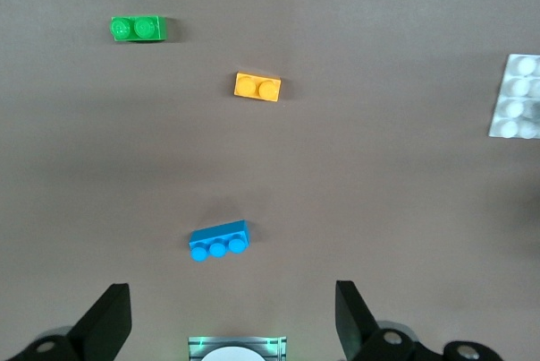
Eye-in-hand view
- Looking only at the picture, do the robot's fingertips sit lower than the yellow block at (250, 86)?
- yes
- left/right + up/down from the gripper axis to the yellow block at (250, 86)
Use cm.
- right: 0.2 centimetres / up: 13.1 centimetres
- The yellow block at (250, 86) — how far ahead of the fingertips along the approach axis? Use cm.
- around 32.7 centimetres
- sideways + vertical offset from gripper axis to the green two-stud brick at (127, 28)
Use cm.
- left: 15.8 centimetres / up: 20.4 centimetres
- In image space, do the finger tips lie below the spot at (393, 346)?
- no
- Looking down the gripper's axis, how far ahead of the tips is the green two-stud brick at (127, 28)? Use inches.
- around 11.9 inches
